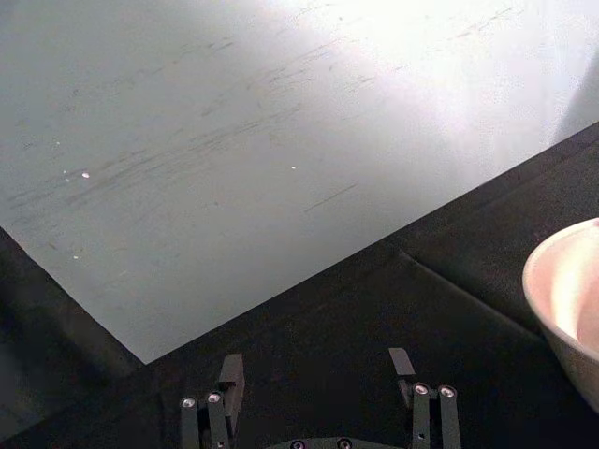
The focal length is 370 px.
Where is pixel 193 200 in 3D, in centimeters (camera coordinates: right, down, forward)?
(-19.0, -3.2, 65.1)

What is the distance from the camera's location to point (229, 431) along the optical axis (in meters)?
0.126

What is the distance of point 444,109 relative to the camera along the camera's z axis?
0.767 m

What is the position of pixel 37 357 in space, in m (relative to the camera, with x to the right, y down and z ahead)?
(-0.378, 0.200, 0.524)

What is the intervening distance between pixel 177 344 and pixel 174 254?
0.191 meters

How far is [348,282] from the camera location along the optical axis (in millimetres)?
392

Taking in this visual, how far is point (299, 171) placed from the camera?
27.58 inches

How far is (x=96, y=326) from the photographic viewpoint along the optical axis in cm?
56.8

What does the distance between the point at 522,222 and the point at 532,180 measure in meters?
0.088

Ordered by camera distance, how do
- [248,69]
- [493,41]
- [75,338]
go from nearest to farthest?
[75,338]
[248,69]
[493,41]

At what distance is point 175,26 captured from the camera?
0.567 metres

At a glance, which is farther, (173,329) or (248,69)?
(173,329)

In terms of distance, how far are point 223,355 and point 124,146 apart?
39.9 cm

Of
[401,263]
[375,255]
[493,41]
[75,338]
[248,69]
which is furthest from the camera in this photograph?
[493,41]

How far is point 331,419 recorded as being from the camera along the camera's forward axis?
0.268 meters

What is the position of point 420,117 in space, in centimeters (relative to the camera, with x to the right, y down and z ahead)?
(24.5, -20.8, 75.4)

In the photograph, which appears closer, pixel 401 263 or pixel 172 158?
pixel 401 263

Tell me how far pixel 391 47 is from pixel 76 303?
693 mm

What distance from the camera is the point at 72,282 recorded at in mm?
626

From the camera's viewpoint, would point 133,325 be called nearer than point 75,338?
No

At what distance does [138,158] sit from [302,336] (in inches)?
16.80

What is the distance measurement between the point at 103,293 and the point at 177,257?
140 millimetres

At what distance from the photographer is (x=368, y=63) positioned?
683mm
